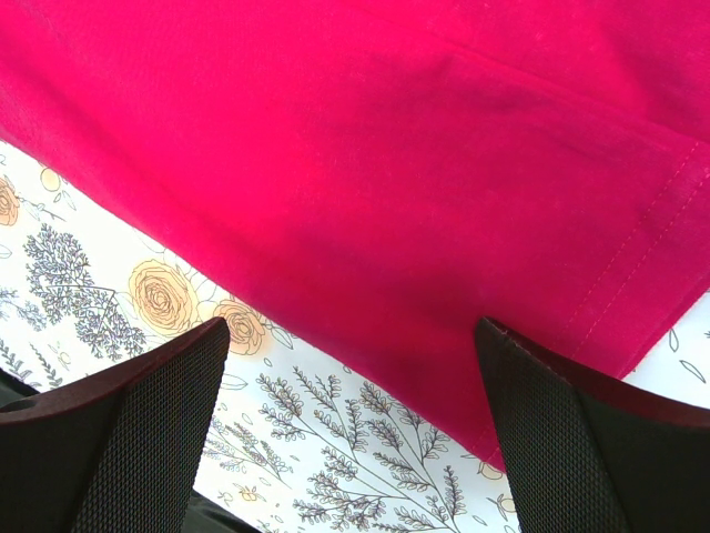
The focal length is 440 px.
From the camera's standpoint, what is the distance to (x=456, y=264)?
0.479ft

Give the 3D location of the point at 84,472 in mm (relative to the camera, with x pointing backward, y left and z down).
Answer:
(-71, 45, 33)

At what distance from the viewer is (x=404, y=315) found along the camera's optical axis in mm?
158

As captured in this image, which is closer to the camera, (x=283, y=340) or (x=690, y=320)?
(x=690, y=320)

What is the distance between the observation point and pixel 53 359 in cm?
24.7

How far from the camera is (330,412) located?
0.189 meters

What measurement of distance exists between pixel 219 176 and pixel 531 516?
150mm

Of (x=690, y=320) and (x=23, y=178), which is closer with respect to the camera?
(x=690, y=320)

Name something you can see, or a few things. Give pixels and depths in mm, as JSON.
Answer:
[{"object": "shirt", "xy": [366, 189], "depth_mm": 150}]

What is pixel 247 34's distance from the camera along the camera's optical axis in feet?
0.484

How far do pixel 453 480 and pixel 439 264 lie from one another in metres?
0.093

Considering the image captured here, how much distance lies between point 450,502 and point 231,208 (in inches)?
5.95

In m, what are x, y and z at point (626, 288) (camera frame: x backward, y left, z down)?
(-0.130, -0.081, 0.005)

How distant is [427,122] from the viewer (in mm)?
137

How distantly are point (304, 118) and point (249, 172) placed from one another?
31 millimetres

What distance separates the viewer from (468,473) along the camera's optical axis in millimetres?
174

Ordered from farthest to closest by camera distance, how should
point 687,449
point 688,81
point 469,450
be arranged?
point 469,450, point 688,81, point 687,449

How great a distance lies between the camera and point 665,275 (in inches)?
4.92
